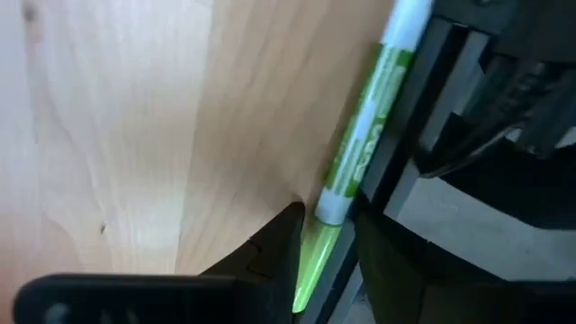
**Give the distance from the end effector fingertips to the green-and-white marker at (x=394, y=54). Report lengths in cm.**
6.1 cm

